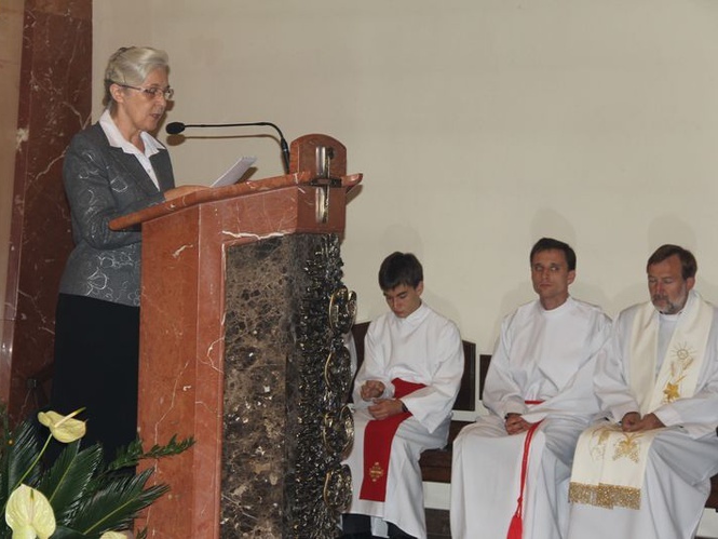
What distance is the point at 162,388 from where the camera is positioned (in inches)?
110

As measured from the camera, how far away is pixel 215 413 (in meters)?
2.72

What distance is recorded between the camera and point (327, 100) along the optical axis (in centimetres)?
731

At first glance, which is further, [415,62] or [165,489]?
[415,62]

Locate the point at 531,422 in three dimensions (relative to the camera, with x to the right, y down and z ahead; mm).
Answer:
(914, 812, 6018)

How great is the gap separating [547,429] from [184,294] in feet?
11.7

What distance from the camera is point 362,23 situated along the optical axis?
7235 mm

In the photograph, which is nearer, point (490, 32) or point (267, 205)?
point (267, 205)

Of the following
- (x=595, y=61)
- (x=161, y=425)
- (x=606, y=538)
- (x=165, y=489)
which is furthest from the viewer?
(x=595, y=61)

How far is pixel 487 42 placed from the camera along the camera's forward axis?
695 centimetres

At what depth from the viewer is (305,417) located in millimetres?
2764

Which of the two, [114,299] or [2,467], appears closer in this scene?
[2,467]

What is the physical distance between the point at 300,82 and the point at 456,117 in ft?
3.55

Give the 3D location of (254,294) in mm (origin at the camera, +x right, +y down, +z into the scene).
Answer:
(-254, 60, 2749)

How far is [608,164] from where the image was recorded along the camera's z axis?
6.69 m

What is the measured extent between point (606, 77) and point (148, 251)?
4435 millimetres

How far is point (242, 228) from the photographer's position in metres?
2.76

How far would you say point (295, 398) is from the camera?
2735 millimetres

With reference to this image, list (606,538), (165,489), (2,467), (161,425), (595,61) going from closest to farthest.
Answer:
(2,467) < (165,489) < (161,425) < (606,538) < (595,61)

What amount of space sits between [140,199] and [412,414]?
10.7 ft

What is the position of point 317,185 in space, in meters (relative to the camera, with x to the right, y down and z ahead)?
(-0.10, -0.21, 2.81)

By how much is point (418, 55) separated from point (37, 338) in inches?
116

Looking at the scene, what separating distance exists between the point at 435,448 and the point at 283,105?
8.26ft
